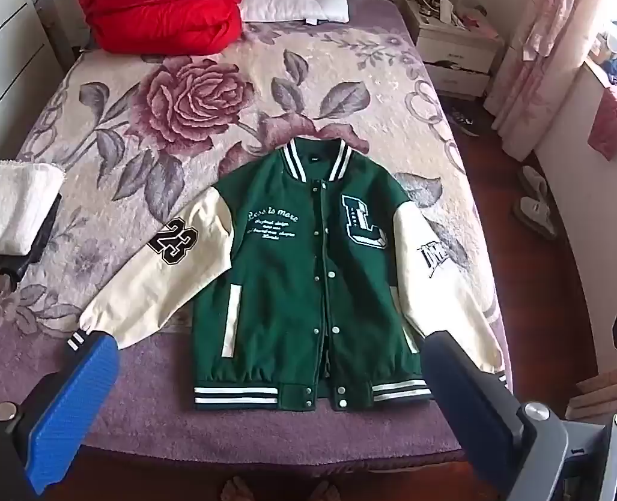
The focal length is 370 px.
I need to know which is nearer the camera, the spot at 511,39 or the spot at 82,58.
spot at 82,58
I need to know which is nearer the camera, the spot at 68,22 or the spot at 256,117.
spot at 256,117
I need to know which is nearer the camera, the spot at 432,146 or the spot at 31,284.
spot at 31,284
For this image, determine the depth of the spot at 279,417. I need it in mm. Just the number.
691
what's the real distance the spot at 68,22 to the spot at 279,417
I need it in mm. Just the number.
2617
